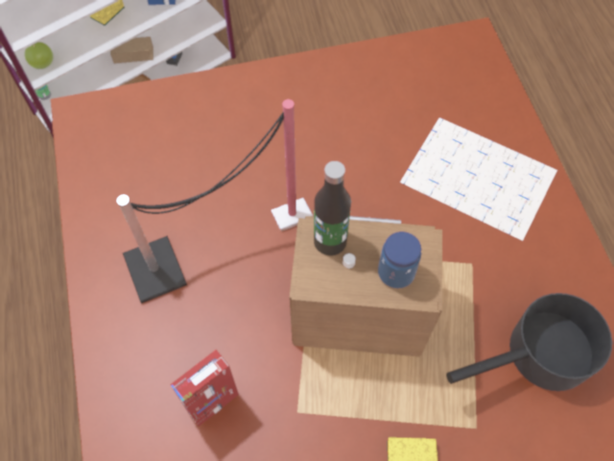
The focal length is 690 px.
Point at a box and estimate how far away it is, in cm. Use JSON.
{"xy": [206, 387], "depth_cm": 118.3}
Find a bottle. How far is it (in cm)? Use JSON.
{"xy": [332, 211], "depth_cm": 109.0}
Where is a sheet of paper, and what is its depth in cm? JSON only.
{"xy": [480, 178], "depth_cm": 158.2}
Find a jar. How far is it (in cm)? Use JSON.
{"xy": [399, 259], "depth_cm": 110.8}
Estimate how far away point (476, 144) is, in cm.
162.6
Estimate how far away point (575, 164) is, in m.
2.37
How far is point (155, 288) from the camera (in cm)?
143.7
